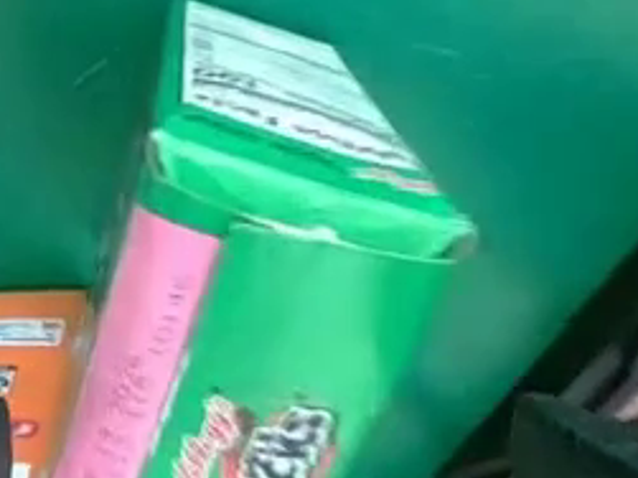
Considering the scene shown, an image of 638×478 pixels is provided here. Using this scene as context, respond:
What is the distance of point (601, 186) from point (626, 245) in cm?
1.9

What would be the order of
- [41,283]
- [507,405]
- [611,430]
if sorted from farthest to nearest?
[507,405] > [41,283] > [611,430]

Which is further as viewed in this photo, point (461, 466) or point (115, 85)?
point (461, 466)

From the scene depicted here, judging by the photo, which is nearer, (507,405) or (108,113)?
(108,113)

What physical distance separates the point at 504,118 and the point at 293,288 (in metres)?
0.134

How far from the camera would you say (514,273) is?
23.7cm

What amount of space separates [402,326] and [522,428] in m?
0.020

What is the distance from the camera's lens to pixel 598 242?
0.772 feet

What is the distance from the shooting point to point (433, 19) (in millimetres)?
212

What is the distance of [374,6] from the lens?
0.209 metres

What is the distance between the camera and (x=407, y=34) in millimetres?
212

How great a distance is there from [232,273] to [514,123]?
0.139m

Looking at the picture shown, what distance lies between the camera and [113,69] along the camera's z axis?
208mm

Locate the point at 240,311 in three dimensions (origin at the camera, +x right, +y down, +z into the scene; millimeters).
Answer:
(-10, 9, 103)

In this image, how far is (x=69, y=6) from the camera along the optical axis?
20.2 cm

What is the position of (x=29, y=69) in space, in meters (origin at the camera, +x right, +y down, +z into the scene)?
(-0.073, -0.043, 0.206)

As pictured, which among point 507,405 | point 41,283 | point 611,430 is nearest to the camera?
point 611,430

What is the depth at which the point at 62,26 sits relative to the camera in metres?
0.203

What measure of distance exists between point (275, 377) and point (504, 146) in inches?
5.36

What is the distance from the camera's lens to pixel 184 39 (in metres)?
0.160

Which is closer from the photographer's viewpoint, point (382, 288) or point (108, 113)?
point (382, 288)

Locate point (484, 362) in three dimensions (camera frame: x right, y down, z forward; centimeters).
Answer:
(4.6, 3.6, 24.6)
